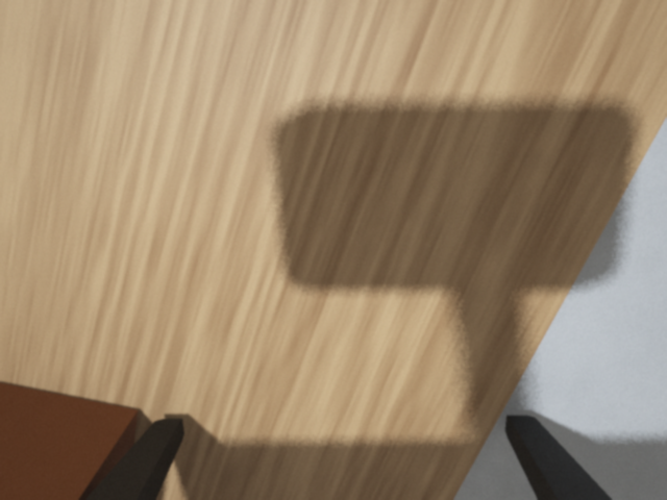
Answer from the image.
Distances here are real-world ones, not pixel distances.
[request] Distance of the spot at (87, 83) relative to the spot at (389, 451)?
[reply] The distance is about 10.7 centimetres.
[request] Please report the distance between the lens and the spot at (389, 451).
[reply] Somewhere near 11.5 centimetres.
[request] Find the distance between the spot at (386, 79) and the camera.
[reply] 8.9 centimetres.
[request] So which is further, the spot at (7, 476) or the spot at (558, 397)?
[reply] The spot at (558, 397) is deeper.
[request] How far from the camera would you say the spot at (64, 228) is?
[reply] The camera is 9.9 centimetres from the spot at (64, 228).
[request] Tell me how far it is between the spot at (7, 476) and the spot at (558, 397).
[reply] 11.9 centimetres or so.
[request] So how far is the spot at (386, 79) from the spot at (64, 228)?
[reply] ~7.5 centimetres
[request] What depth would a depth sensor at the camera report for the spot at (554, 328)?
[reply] Estimated at 10.5 centimetres.
